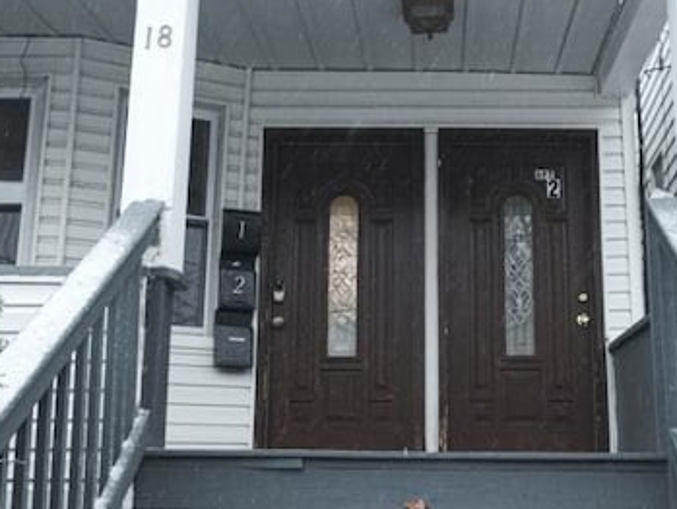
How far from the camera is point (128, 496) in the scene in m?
3.16

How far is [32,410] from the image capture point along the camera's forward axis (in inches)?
91.2

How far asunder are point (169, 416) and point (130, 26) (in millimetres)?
1982

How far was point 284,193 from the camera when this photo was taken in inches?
215

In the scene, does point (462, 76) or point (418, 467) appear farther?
point (462, 76)

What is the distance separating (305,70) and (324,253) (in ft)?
3.32

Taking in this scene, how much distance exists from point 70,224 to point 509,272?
2.27 meters

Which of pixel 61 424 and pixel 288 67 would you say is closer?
pixel 61 424

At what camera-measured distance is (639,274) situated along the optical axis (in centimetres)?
510

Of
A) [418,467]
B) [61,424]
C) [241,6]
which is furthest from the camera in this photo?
[241,6]

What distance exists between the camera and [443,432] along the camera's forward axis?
5.09 metres

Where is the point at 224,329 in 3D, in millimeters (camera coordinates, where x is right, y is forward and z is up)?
(-575, 5130, -380)

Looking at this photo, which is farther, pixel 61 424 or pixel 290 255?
pixel 290 255

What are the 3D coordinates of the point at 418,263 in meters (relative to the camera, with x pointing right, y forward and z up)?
(0.42, 5.30, -0.05)

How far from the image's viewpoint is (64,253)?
203 inches

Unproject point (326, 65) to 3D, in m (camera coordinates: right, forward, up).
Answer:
(-0.06, 5.48, 1.02)

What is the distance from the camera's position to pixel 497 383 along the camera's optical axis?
514cm

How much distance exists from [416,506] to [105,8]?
309 cm

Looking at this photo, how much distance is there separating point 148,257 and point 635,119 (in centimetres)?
312

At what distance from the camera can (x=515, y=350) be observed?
5.20 meters

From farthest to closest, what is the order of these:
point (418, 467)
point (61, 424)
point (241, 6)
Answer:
point (241, 6) → point (418, 467) → point (61, 424)

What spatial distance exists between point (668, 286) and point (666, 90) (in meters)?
4.41

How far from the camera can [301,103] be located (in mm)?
5521
